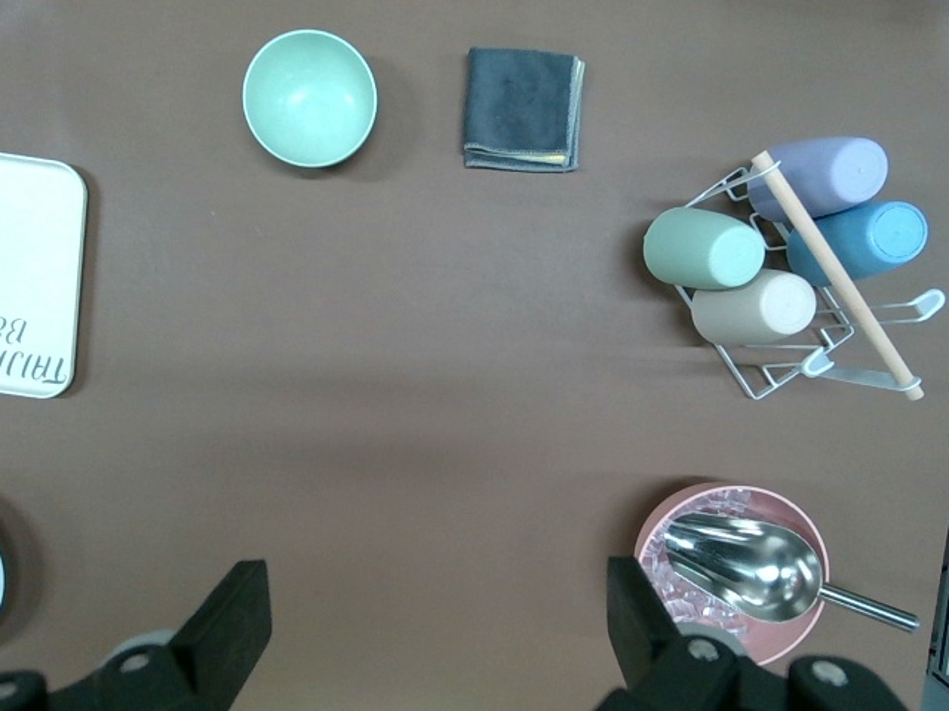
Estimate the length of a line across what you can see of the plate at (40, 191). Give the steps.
Real size ≈ 26.7 cm
Edge pixels: (43, 159), (43, 397)
Apparent size = 397 - 159 = 238 px
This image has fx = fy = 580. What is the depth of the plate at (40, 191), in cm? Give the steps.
Depth = focal length · real size / apparent size = 580 · 26.7 / 238 = 65.1 cm
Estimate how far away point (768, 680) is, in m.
0.103
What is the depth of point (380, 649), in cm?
68.3
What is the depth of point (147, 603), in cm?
67.8
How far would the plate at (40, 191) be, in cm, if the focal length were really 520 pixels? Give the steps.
Depth = focal length · real size / apparent size = 520 · 26.7 / 238 = 58.3 cm
